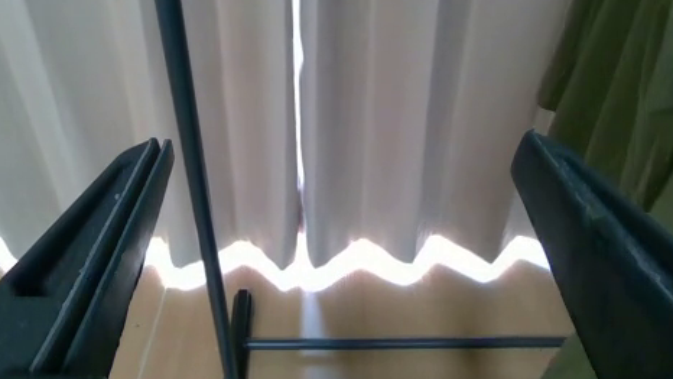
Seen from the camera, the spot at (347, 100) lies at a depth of 76.8cm.
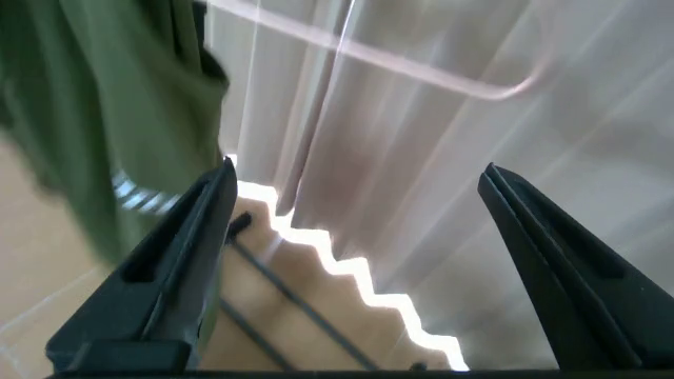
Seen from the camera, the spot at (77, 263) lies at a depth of 94.8cm.
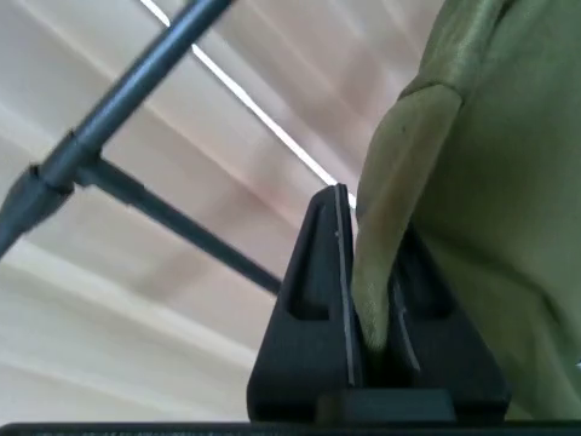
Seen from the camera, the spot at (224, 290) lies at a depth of 78.7cm.
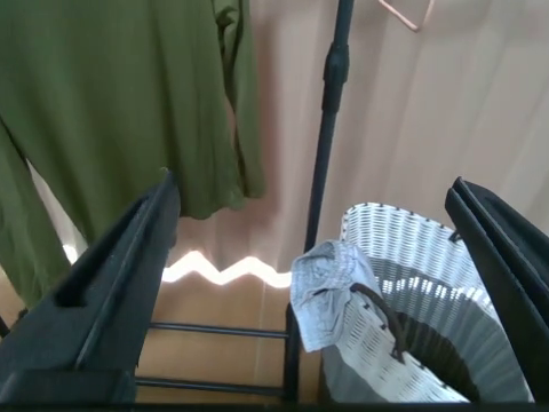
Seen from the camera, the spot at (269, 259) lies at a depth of 114.1cm.
